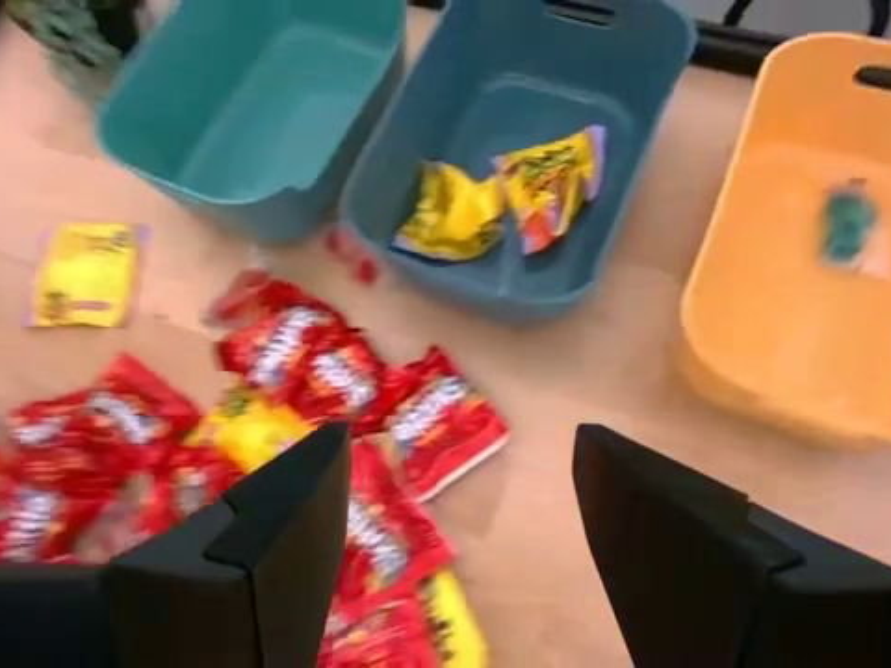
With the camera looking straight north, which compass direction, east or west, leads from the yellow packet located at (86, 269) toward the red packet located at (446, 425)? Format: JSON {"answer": "east"}
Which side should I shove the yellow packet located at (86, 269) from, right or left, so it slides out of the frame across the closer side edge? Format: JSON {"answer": "right"}
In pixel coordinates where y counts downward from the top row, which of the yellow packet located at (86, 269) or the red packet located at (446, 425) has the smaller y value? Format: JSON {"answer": "the yellow packet"}
